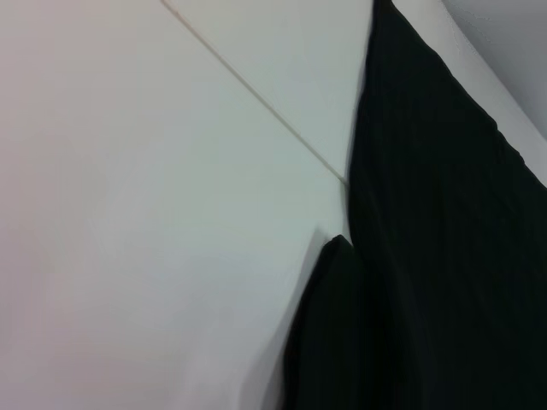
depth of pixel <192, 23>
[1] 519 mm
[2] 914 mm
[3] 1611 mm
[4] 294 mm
[4] 294 mm
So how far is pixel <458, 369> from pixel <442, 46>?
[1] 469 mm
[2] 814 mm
[1] 469 mm
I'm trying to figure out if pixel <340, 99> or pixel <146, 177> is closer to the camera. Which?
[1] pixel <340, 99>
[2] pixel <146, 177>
[2] pixel <146, 177>
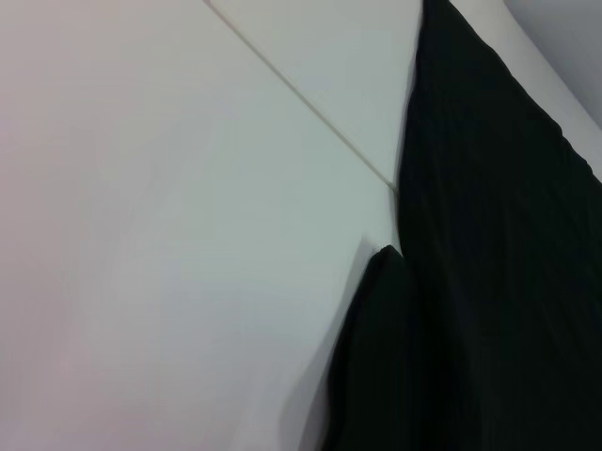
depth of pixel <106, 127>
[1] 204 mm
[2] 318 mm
[1] 204 mm
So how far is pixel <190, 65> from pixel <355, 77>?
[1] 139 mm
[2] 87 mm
[1] 139 mm
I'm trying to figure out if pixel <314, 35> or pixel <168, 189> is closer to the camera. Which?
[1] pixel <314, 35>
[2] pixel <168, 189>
[2] pixel <168, 189>
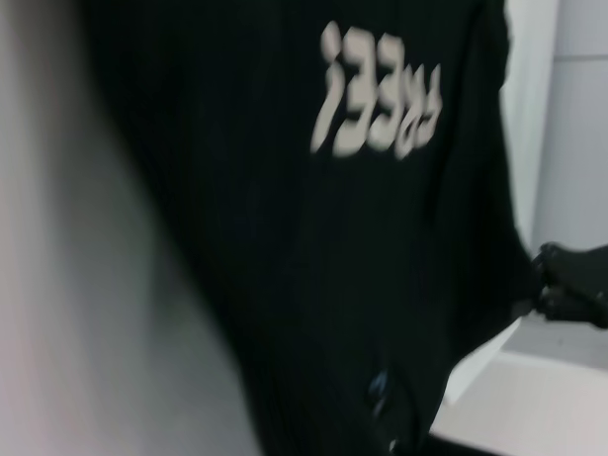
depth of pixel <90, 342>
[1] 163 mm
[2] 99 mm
[1] 163 mm
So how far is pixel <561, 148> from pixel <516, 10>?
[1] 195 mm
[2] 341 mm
[2] 341 mm
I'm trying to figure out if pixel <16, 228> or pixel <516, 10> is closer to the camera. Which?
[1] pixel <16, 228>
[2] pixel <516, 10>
[1] pixel <16, 228>
